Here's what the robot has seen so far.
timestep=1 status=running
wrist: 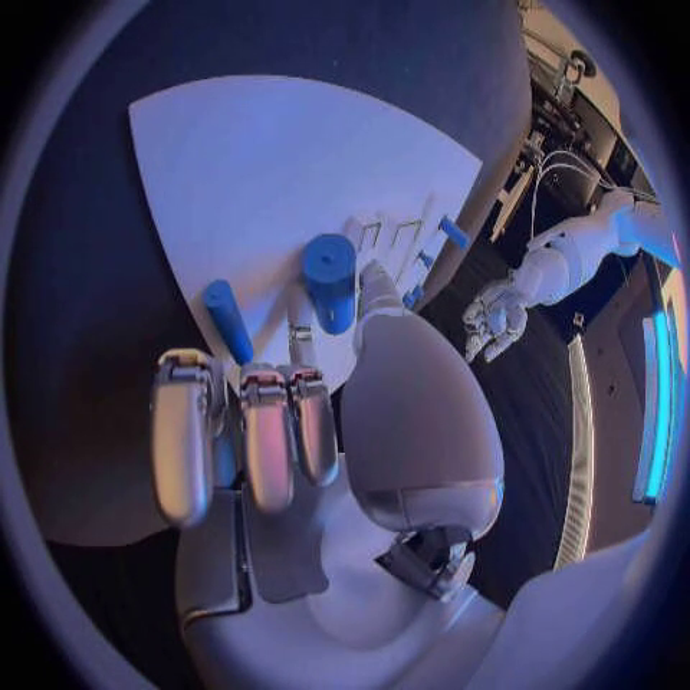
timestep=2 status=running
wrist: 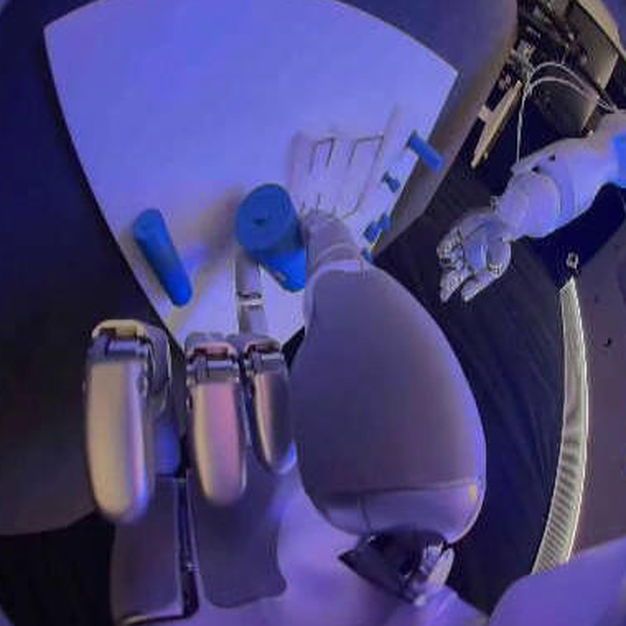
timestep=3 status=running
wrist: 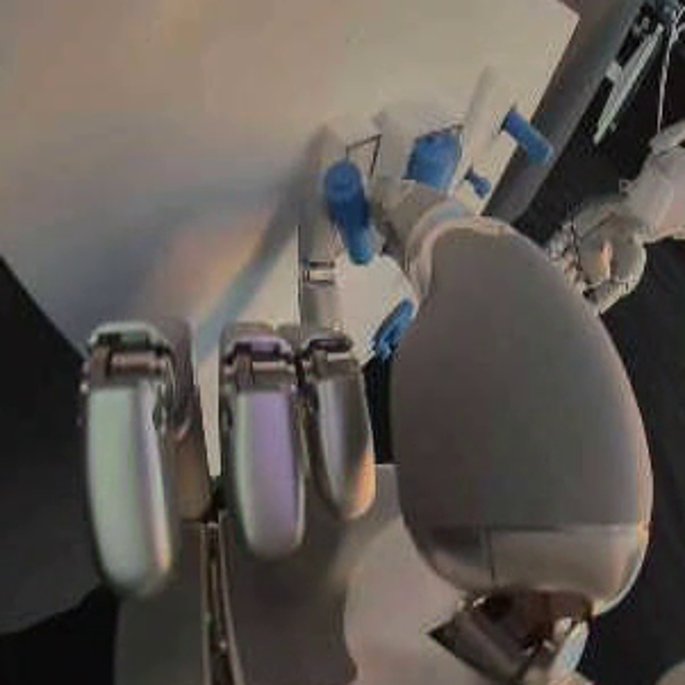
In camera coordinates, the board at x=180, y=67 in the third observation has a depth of 65 millimetres.
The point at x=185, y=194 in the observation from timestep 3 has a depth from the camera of 94 millimetres.
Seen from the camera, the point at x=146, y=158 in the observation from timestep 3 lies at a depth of 77 millimetres.
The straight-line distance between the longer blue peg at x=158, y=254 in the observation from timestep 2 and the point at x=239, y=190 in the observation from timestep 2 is 58 millimetres.
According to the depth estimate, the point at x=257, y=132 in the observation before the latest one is 100 millimetres from the camera.
